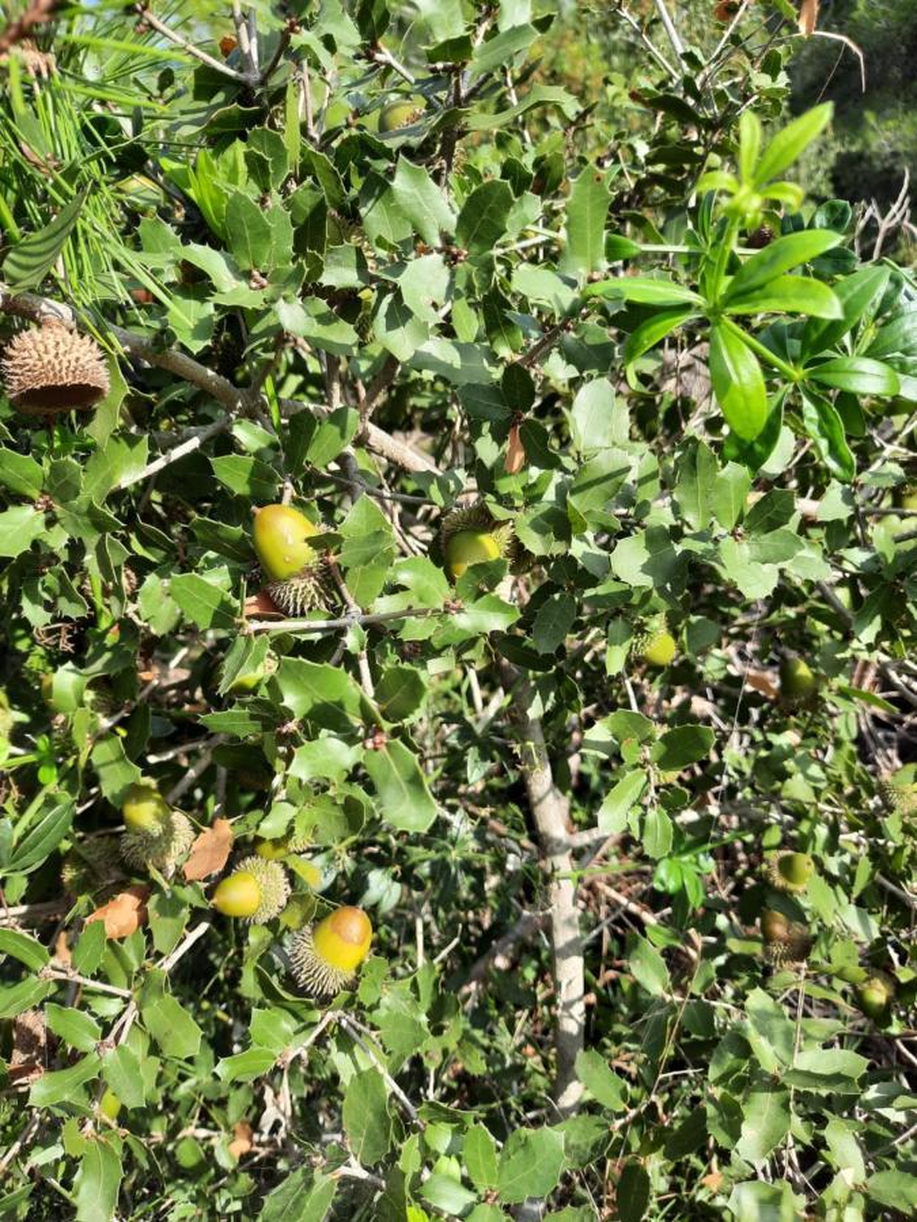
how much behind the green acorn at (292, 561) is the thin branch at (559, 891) approx. 14.7cm
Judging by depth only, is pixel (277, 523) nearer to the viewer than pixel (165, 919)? yep
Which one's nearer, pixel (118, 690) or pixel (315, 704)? pixel (315, 704)
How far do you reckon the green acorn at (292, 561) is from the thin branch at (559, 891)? approx. 21.1cm
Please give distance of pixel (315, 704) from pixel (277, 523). approx. 5.7cm
